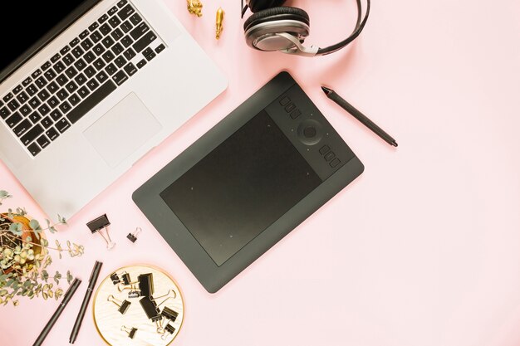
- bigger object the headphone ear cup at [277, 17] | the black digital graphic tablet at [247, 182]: black digital graphic tablet
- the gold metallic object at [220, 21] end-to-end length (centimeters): 5.0
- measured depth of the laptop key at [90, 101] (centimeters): 100.2
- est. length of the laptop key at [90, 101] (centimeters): 8.9
